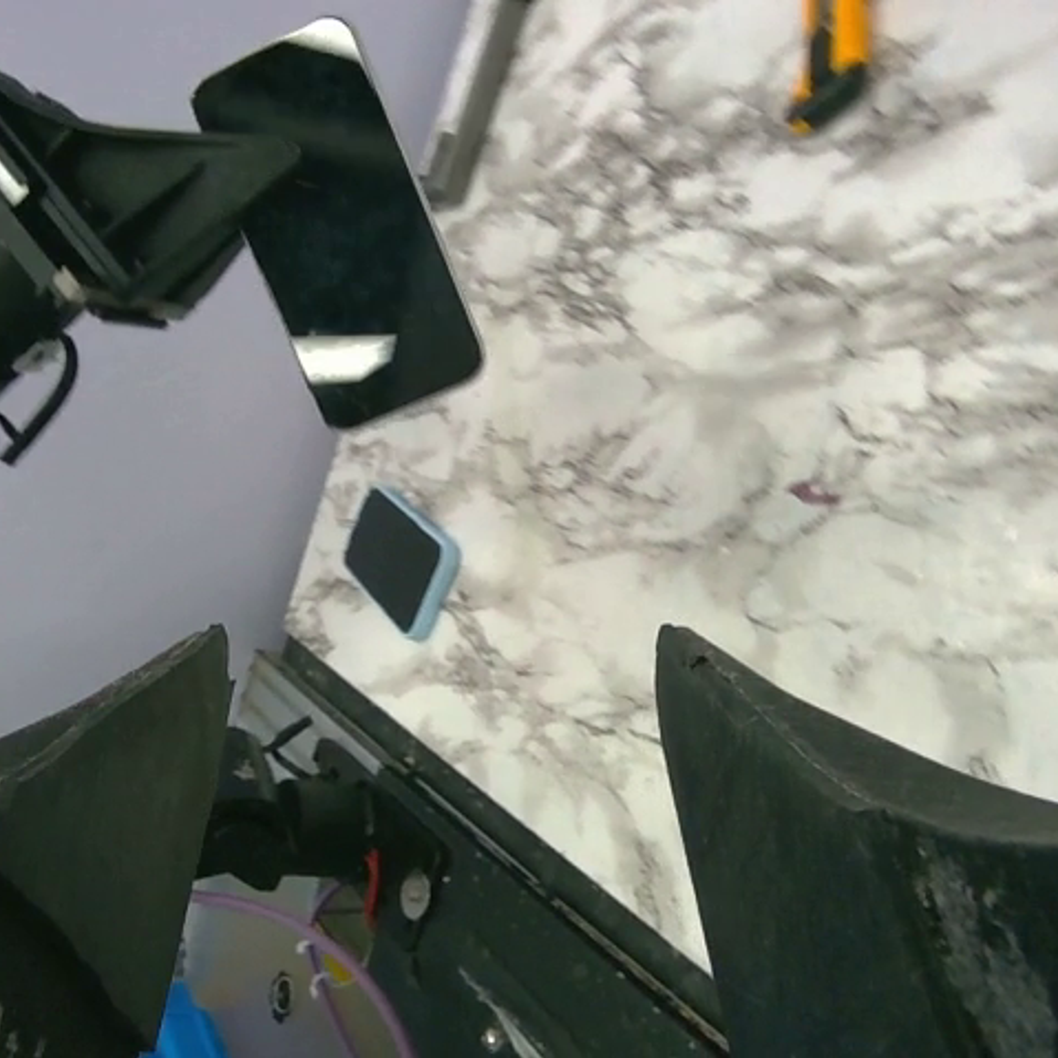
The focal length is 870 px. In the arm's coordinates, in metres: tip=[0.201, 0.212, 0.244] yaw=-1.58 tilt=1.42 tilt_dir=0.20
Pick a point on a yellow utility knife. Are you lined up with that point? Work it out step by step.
Yellow utility knife: pixel (842, 82)
Where the gripper would land, going straight down: (1053, 781)
Offset right in the image ≈ 0.005 m, ignoring height (the point only appears left of the landing spot because of the viewpoint)
Offset up in the image ≈ 0.314 m
Image right, in the arm's axes = (cos(yaw), sin(yaw)) = (cos(-1.58), sin(-1.58)) = (-0.009, -1.000)
Image up, in the arm's axes = (-sin(yaw), cos(yaw)) = (1.000, -0.009)
Move = offset right * image right + offset up * image up = 0.005 * (-0.009, -1.000) + 0.314 * (1.000, -0.009) = (0.314, -0.008) m
Goal = tip + move = (0.201, 0.212) + (0.314, -0.008) = (0.515, 0.204) m
Length of the move = sqrt(0.314^2 + (-0.008)^2) = 0.314 m
Lined up (within 0.02 m)? 0.314 >= 0.02, so no
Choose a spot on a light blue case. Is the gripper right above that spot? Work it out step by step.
Light blue case: pixel (449, 564)
Where the gripper would land, going straight down: (1053, 781)
Offset right in the image ≈ -0.328 m
Offset up in the image ≈ 0.193 m
Image right, in the arm's axes = (cos(yaw), sin(yaw)) = (cos(-1.58), sin(-1.58)) = (-0.009, -1.000)
Image up, in the arm's axes = (-sin(yaw), cos(yaw)) = (1.000, -0.009)
Move = offset right * image right + offset up * image up = -0.328 * (-0.009, -1.000) + 0.193 * (1.000, -0.009) = (0.196, 0.326) m
Goal = tip + move = (0.201, 0.212) + (0.196, 0.326) = (0.397, 0.538) m
Length of the move = sqrt(0.196^2 + 0.326^2) = 0.380 m
Lined up (within 0.02 m)? 0.380 >= 0.02, so no
